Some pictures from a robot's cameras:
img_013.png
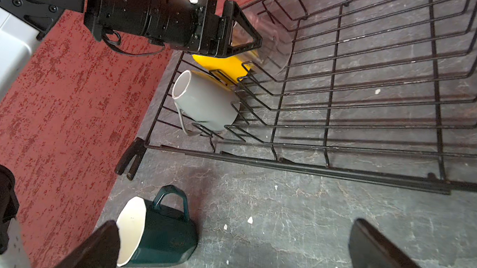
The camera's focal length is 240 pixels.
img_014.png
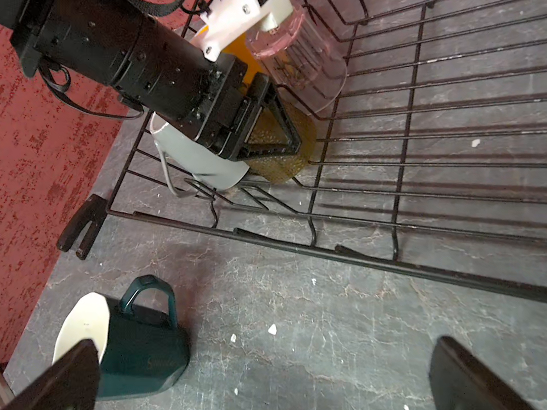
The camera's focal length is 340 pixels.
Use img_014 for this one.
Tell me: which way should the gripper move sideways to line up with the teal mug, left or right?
left
